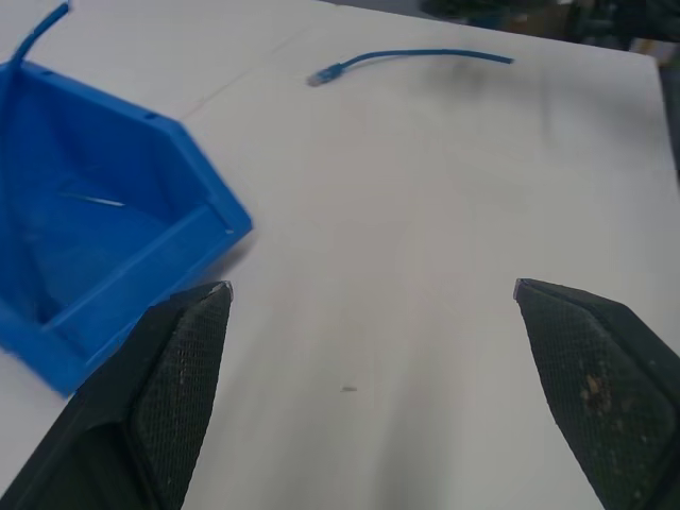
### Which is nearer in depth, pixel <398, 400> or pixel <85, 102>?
pixel <398, 400>

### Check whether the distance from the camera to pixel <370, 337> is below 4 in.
no

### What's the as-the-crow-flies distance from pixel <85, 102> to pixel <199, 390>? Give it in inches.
8.8

